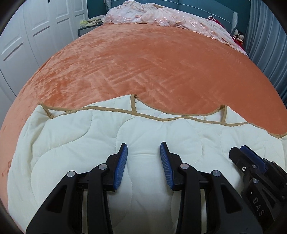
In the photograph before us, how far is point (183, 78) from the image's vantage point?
10.06 inches

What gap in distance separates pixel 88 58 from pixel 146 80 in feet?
0.79

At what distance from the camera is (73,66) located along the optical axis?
0.28 meters

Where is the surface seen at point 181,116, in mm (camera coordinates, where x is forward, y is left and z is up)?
(155, -55, 1)

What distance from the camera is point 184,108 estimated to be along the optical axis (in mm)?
202

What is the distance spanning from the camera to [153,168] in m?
0.10

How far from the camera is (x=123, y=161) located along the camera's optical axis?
0.10 meters

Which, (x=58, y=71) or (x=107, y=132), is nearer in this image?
(x=107, y=132)

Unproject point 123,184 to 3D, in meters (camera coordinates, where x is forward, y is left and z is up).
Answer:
(0.088, 0.018, -0.062)

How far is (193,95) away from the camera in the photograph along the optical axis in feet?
0.74

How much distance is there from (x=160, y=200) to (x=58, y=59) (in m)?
0.59

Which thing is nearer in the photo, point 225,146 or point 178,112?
point 225,146

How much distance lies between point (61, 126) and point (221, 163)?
215 mm

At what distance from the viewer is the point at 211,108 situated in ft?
0.68

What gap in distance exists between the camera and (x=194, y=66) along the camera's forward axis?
0.30m

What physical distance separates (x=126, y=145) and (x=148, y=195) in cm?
5.7

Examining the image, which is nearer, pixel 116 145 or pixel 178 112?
pixel 116 145

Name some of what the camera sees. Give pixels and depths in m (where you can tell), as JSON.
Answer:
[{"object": "crumpled pink lace spread", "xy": [161, 18]}, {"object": "binding", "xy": [148, 117], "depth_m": 0.152}]
